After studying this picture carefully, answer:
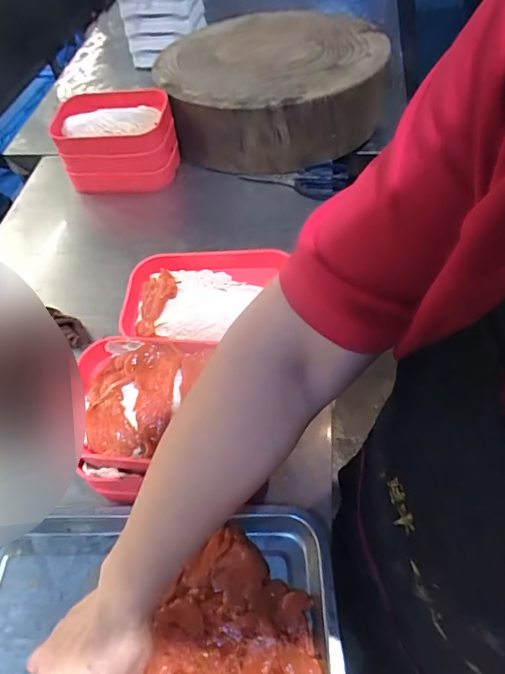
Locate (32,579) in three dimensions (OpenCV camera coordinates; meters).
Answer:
(-0.207, 0.228, 0.419)

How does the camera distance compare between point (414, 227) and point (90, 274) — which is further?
point (90, 274)

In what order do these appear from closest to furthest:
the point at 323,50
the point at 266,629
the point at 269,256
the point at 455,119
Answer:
the point at 455,119 < the point at 266,629 < the point at 269,256 < the point at 323,50

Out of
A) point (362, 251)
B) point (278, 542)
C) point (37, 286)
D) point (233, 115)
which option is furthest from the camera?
point (233, 115)

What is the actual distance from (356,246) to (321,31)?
80.7 centimetres

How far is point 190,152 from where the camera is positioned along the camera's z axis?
77.0 cm

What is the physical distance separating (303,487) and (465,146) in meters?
0.349

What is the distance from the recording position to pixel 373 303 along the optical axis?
0.247m

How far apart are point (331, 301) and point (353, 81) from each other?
0.608m

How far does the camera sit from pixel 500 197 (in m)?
0.192

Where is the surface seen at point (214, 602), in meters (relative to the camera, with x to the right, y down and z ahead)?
(-0.032, 0.224, 0.385)

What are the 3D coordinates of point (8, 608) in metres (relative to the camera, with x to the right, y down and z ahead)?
(-0.224, 0.248, 0.406)

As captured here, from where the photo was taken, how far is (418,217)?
22.8cm

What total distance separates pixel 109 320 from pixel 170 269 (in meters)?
0.143

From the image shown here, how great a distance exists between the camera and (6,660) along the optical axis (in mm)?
381

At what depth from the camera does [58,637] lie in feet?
1.065

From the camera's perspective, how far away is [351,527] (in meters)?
0.691

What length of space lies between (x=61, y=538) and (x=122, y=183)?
0.539 m

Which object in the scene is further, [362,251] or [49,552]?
[49,552]

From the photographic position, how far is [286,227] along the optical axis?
0.721 metres

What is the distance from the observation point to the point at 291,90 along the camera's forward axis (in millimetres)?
725

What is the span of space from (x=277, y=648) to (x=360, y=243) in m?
0.321

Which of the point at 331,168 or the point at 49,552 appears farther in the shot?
the point at 331,168
